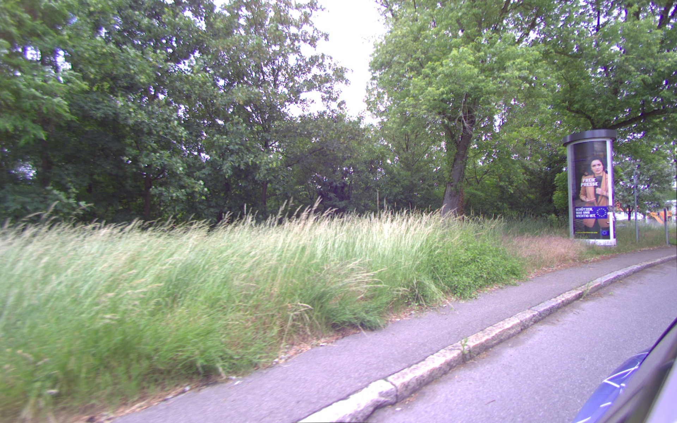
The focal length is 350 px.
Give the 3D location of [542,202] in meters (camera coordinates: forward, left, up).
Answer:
(22.63, -13.46, 0.34)

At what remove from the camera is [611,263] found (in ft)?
28.5

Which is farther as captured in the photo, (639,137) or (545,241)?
(639,137)

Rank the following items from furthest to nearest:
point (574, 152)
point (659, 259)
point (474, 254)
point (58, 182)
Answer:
1. point (574, 152)
2. point (58, 182)
3. point (659, 259)
4. point (474, 254)

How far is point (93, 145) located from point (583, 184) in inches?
658

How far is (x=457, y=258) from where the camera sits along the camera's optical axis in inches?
248

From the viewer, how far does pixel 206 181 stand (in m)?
13.3

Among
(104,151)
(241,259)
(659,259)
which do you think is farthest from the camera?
(104,151)

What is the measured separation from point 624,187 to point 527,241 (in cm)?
2259

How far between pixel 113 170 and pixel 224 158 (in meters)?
3.51

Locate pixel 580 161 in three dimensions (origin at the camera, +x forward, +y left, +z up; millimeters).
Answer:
(12558, -8853, 1581)

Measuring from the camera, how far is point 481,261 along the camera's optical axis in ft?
21.8

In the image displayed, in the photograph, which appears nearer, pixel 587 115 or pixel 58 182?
pixel 58 182

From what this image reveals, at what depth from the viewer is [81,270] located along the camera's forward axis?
13.7ft

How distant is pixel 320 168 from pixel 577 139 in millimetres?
11444

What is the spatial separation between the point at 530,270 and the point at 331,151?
366 inches

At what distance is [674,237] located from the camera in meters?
14.3

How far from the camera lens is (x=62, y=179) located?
1023 centimetres

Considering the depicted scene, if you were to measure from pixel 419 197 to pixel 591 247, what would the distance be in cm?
1313

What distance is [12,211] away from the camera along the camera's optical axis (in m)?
8.54

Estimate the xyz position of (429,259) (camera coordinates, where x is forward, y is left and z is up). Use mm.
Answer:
(6329, -1731, -915)

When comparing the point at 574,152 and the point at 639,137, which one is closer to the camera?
the point at 574,152

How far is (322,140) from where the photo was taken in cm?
1709
